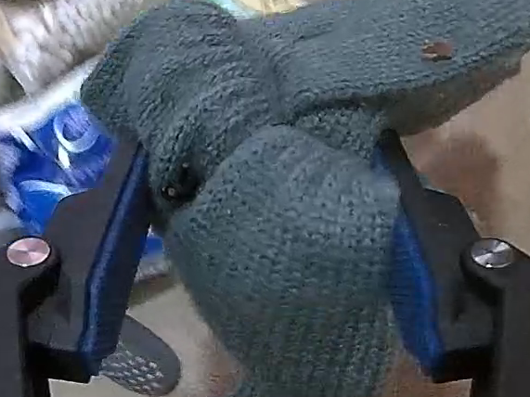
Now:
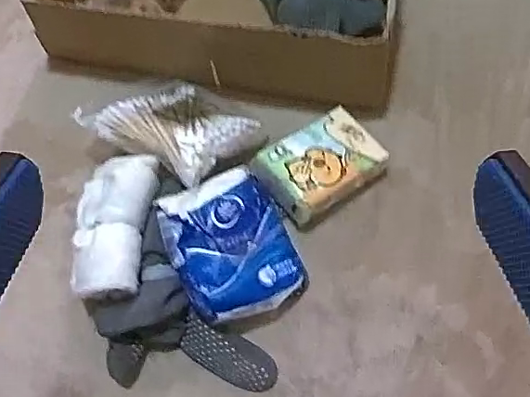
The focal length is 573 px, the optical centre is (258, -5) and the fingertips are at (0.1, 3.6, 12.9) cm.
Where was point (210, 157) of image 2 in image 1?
[61, 49]
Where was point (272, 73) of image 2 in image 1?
out of view
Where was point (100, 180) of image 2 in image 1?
out of view
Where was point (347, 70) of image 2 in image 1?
out of view
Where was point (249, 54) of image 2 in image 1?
out of view
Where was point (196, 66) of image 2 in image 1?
out of view
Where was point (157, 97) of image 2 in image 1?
out of view
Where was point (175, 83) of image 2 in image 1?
out of view
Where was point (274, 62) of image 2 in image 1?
out of view
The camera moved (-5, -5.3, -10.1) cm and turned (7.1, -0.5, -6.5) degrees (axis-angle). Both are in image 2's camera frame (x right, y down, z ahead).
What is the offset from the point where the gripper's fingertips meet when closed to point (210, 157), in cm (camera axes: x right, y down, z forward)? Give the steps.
Same point in image 1: (61, 49)
Lens distortion: small
With the camera's turn undone = (61, 49) rotated by (-7.1, 0.5, 6.5) degrees = (54, 98)
Disparity in x = 54 - 210 = -156 px
Pixels from centre = 54 - 258 = -204 px
Depth = (focal length * move right - pixels from centre * move ahead) / disparity = (573 * (-5) - (-204) * (-10.1)) / (-156) = (-2865 - 2060.4) / (-156) = -4925.4 / (-156) = 31.6 cm
Right of the camera ~ -2.7 cm
Down from the camera ~ 9.2 cm
From the fingertips = (right, down, depth) - fingertips = (-2.7, 9.2, 31.6) - (0.1, 3.6, 12.9) = (-2.8, 5.6, 18.7) cm
Between the fingers? no
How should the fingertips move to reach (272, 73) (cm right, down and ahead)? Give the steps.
Same point in image 1: out of view, so can't triangulate
Depth by eye ~ 36.3 cm
Right of the camera = (x - centre x) * depth / focal length = (272 - 258) * 36.3 / 573 = 0.9 cm
Down from the camera = (y - centre y) * depth / focal length = (73 - (-5)) * 36.3 / 573 = 4.9 cm
From the fingertips = (right, down, depth) - fingertips = (0.9, 4.9, 36.3) - (0.1, 3.6, 12.9) = (0.8, 1.3, 23.4) cm
Between the fingers? no
